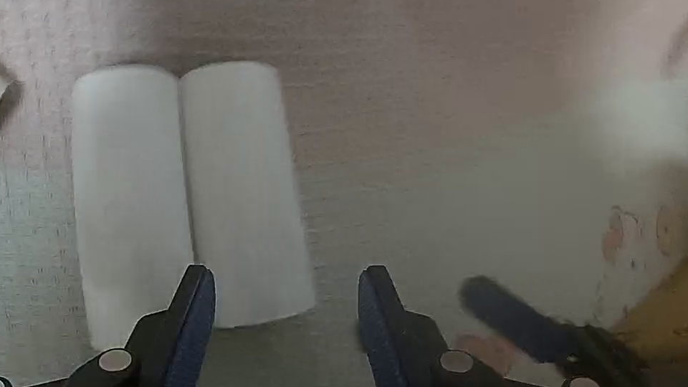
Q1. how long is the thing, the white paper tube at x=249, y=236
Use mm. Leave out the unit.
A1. 97

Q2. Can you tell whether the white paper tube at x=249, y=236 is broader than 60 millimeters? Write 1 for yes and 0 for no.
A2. 0

